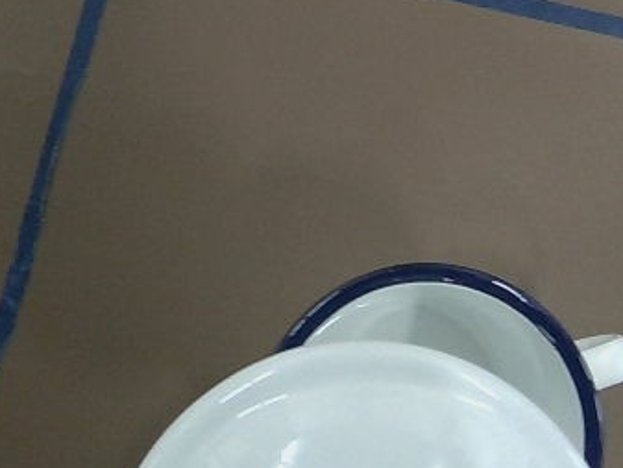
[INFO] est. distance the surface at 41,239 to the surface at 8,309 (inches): 1.3
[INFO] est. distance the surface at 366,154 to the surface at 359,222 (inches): 1.2
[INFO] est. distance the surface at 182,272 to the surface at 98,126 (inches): 2.9
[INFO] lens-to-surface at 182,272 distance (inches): 14.6
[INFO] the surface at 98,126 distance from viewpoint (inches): 14.8
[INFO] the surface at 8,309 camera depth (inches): 14.4
